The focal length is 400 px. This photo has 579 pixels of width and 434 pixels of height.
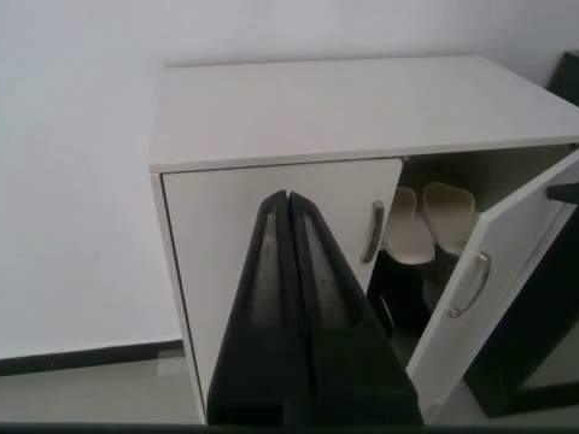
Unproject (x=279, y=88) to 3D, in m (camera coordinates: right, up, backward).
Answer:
(-0.015, 0.162, -0.498)

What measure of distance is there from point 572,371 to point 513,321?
0.594ft

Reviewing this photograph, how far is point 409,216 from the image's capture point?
62.0cm

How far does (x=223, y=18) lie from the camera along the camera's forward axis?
544 mm

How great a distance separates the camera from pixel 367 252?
0.46 m

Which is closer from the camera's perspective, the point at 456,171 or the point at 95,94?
the point at 95,94

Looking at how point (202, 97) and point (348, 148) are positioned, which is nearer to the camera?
point (348, 148)

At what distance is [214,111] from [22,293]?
63.8 centimetres

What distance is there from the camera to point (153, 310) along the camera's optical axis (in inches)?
34.39

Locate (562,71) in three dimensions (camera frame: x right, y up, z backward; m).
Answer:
(0.449, 0.240, -0.690)

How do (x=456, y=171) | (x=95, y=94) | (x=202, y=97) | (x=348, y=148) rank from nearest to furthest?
(x=348, y=148) → (x=202, y=97) → (x=95, y=94) → (x=456, y=171)

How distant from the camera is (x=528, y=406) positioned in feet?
3.14

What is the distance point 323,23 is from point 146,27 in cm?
25.2

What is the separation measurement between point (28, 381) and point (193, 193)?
881 millimetres

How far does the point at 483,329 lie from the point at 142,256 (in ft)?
2.04

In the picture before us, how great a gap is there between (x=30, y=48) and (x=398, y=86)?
0.50 m

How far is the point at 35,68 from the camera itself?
1.720 ft

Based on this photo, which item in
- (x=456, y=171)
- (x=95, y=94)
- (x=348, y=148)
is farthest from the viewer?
(x=456, y=171)

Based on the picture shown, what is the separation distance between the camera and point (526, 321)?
791 mm

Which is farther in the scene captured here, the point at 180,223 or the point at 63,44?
the point at 63,44

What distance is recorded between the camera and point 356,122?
43.0 cm

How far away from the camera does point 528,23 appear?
0.65 m

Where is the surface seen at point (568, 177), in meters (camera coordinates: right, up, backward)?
(0.314, 0.044, -0.472)
